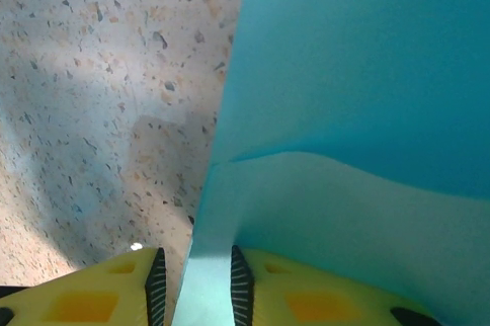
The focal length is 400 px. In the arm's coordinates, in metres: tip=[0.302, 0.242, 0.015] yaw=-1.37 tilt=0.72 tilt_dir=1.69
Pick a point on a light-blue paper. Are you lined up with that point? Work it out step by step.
Light-blue paper: at (375, 24)
Spot straight below the gripper: (216, 251)
Offset right in the image ≈ 0.029 m
Offset up in the image ≈ 0.058 m
Image right, in the arm's axes = (cos(yaw), sin(yaw)) = (cos(-1.37), sin(-1.37)) = (0.199, -0.980)
Image up, in the arm's axes = (-sin(yaw), cos(yaw)) = (0.980, 0.199)
Move = offset right × image right + offset up × image up = 0.029 × (0.199, -0.980) + 0.058 × (0.980, 0.199) = (0.063, -0.017) m
New position = tip + move = (0.302, 0.242) + (0.063, -0.017) = (0.365, 0.225) m
Length of the move = √(0.063² + (-0.017)²) = 0.065 m
Lined up (within 0.02 m)? 0.065 ≥ 0.02, so no
